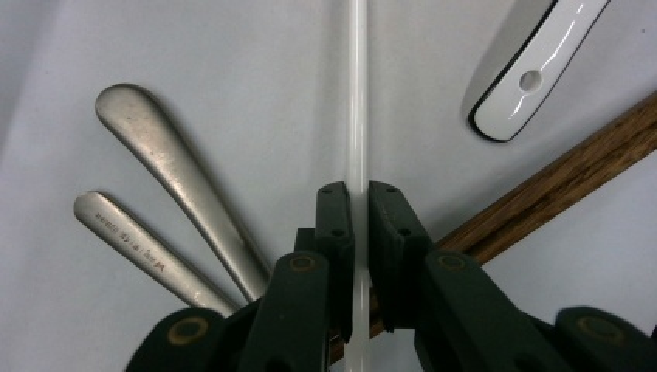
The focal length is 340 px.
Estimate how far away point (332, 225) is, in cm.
8.0
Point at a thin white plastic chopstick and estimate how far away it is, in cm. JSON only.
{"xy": [357, 349], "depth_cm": 9.5}
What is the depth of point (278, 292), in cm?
6.1
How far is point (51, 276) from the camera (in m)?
0.120
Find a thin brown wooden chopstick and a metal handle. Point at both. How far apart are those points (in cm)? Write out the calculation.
Thin brown wooden chopstick: pixel (622, 143), depth ≈ 10.9 cm
Metal handle: pixel (101, 214), depth ≈ 11.6 cm
Gap in the image plane ≈ 17.6 cm
Depth gap = 11.6 − 10.9 = 0.7 cm
Straight-line distance = √(gap in the image plane² + depth gap²) = √(17.6² + 0.7²) = 17.6 cm
